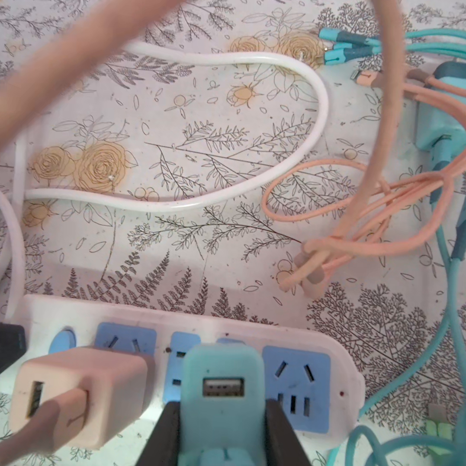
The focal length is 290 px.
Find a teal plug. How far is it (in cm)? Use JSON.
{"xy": [221, 462], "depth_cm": 7.7}
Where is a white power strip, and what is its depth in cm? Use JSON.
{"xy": [313, 377], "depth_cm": 14.4}
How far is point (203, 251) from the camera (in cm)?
19.5
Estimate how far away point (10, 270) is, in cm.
20.5
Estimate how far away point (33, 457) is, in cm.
17.4
